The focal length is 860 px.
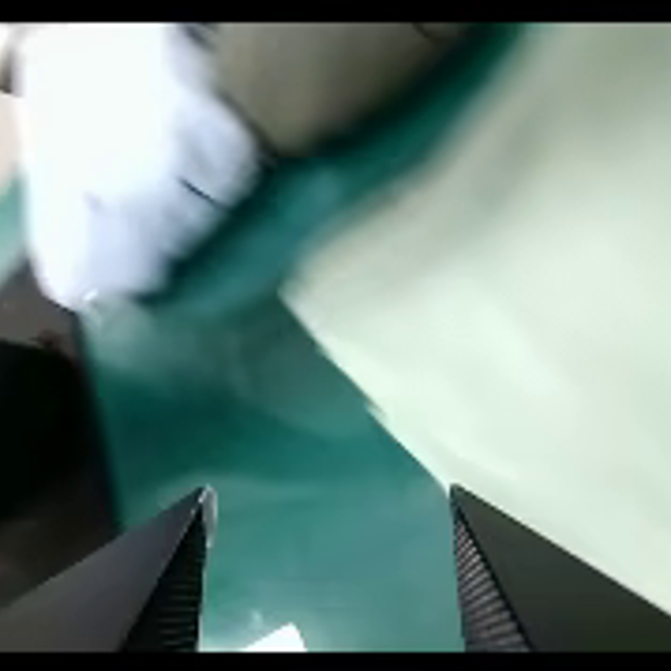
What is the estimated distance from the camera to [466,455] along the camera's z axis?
12.87 inches

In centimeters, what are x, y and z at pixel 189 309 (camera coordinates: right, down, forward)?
(-8.0, -1.4, 46.7)

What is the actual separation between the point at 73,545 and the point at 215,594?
131 millimetres

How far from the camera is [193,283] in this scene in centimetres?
46.7

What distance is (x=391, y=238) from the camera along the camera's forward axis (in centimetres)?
36.2

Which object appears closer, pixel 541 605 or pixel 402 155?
pixel 541 605

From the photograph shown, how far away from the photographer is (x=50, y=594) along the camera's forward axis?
114 mm

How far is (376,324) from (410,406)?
3.9 centimetres

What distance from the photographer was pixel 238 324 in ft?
1.439

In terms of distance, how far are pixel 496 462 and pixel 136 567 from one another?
214 millimetres

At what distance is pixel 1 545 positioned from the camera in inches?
21.64

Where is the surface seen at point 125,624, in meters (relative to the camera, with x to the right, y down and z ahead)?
(-0.028, 0.038, 0.111)

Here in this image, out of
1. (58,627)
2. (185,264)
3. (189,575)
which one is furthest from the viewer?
(185,264)

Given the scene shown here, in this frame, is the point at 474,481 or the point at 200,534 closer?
the point at 200,534

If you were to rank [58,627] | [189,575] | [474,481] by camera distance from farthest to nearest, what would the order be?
[474,481] > [189,575] > [58,627]

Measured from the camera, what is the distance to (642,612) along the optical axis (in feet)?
0.387

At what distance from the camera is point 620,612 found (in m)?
0.117

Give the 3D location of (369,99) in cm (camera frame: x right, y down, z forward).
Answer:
(1.5, -10.5, 39.0)

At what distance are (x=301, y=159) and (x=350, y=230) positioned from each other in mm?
62

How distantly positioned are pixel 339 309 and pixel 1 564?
32.4 cm

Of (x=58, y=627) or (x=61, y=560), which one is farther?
(x=61, y=560)

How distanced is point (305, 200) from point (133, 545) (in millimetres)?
301

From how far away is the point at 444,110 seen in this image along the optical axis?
0.370 m
